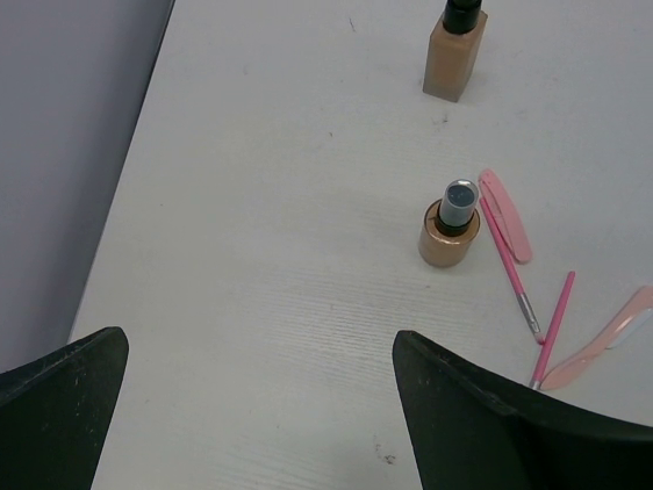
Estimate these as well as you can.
### If this image loads line by line from the top down, which of the square tan bottle at pixel (453, 64) or the round tan bottle at pixel (450, 230) appears on screen first?
Options: the square tan bottle | the round tan bottle
the square tan bottle

### Seen through the back of a slide of this image, which side holds the square tan bottle at pixel (453, 64), right or left?
Options: right | left
left

### A graduated filter darkens the photo progressively toward its top edge. Which of the round tan bottle at pixel (450, 230) or the square tan bottle at pixel (453, 64) gets darkened more?
Options: the round tan bottle | the square tan bottle
the square tan bottle

